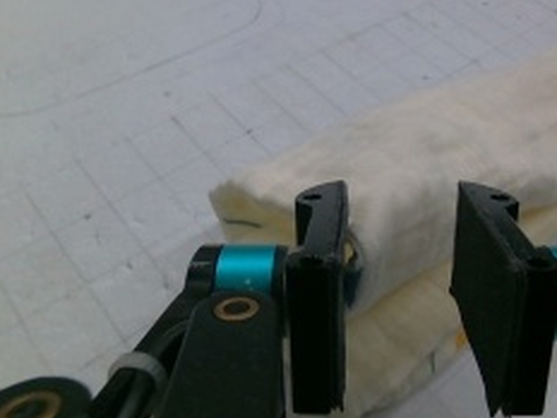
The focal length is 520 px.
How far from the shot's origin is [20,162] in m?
0.200

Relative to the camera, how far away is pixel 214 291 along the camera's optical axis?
79 mm

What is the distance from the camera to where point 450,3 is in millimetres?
278

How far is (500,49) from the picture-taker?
0.255 metres

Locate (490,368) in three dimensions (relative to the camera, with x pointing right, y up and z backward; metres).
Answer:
(0.033, -0.025, -0.078)

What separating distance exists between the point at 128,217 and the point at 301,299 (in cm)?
12.6

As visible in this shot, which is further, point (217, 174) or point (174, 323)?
point (217, 174)

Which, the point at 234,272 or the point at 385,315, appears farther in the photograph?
the point at 385,315

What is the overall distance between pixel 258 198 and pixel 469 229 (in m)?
0.063

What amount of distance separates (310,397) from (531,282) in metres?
0.036

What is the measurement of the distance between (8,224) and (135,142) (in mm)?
51

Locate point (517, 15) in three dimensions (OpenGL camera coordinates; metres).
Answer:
(0.134, 0.109, -0.276)

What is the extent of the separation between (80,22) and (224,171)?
0.112 metres

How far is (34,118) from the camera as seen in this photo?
0.701 feet

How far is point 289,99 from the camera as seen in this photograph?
0.739ft

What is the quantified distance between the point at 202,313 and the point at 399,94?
7.33 inches

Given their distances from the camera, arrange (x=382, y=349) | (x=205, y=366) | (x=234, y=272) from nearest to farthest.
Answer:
(x=205, y=366)
(x=234, y=272)
(x=382, y=349)

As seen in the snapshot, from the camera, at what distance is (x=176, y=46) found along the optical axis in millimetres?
244

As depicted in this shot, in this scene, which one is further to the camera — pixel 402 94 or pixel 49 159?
pixel 402 94

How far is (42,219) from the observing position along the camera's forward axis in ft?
0.610

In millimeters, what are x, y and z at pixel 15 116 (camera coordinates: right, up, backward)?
(-100, 36, -215)

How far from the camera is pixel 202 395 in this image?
0.178 feet

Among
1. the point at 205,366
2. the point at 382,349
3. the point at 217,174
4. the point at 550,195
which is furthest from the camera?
the point at 217,174
